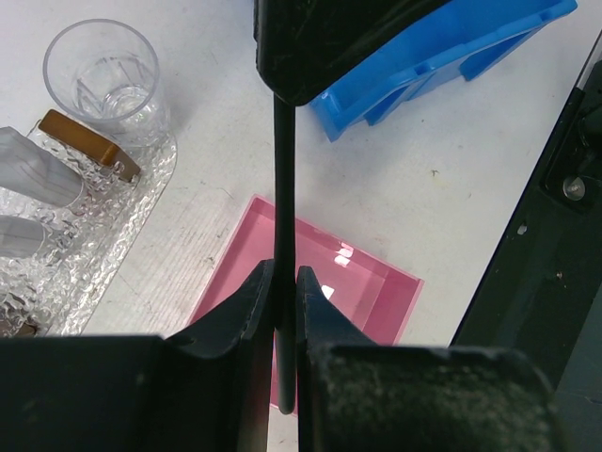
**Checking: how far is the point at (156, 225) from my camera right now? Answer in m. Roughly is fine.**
0.37 metres or so.

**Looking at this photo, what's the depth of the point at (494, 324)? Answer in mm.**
Around 411 millimetres.

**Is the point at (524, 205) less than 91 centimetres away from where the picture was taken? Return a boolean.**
True

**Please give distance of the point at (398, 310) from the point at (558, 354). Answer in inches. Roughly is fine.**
Around 9 inches.

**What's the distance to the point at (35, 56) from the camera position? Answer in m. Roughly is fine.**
About 0.36 metres.

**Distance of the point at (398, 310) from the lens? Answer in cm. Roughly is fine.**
It's roughly 34 centimetres from the lens.

